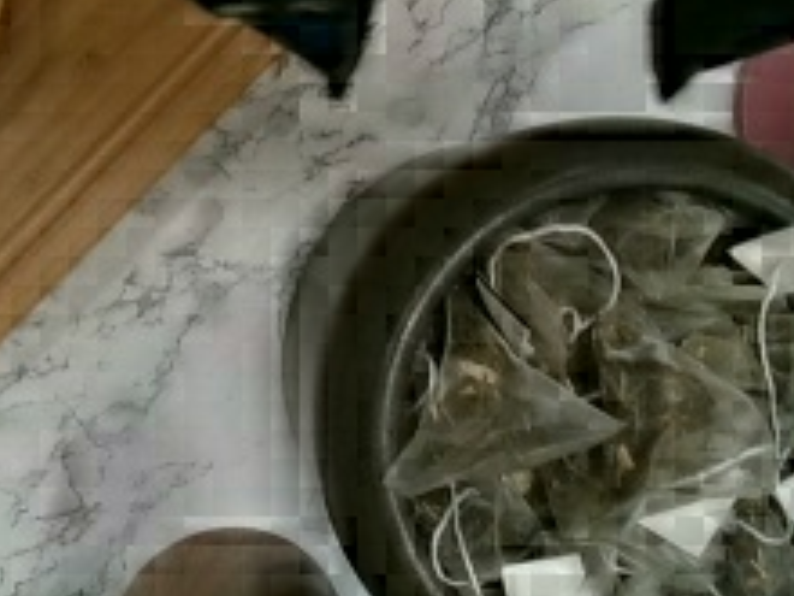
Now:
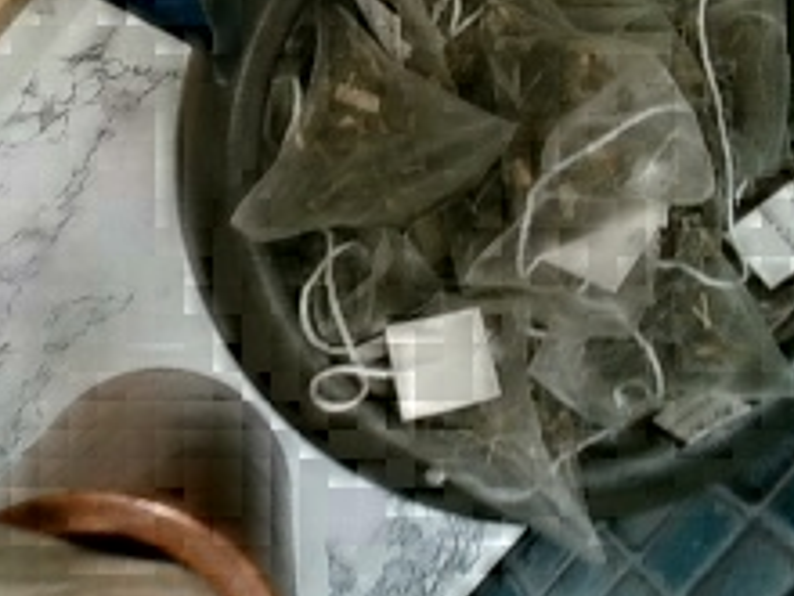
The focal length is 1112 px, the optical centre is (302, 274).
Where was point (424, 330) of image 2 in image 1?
[535, 573]
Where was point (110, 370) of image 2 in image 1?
[190, 529]
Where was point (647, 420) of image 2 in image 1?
out of view
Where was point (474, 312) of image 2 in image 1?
[576, 557]
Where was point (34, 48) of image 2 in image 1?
[137, 245]
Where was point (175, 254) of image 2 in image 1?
[252, 427]
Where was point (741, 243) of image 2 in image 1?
[786, 502]
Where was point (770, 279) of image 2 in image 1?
out of view
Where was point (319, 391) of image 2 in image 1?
out of view
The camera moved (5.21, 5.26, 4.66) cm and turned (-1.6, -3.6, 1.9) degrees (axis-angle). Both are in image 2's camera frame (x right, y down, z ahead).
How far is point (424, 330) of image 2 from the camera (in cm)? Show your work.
Match in image 1: (535, 573)
Lens distortion: small
Without the rotation = (535, 573) rotated by (1.6, 3.6, -1.9) degrees = (617, 535)
Parallax in y = 535 - 330 = 205 px
Pixels from centre = 535 - 274 = 261 px
Depth = (focal length × move down - pixels from centre × move ahead) / parallax = (1112 × 5.26 - 261 × 4.66) / 205 = (5849.12 - 1216.26) / 205 = 4632.86 / 205 = 22.6 cm
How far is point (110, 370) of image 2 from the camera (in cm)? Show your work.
Match in image 1: (190, 529)
Lens distortion: small
Without the rotation = (190, 529) rotated by (1.6, 3.6, -1.9) degrees = (269, 498)
Parallax in x = 269 - 110 = 159 px
Pixels from centre = 269 - 302 = -33 px
Depth = (focal length × move right - pixels from centre × move ahead) / parallax = (1112 × 5.21 - (-33) × 4.66) / 159 = (5793.52 - (-153.78)) / 159 = 5947.3 / 159 = 37.4 cm
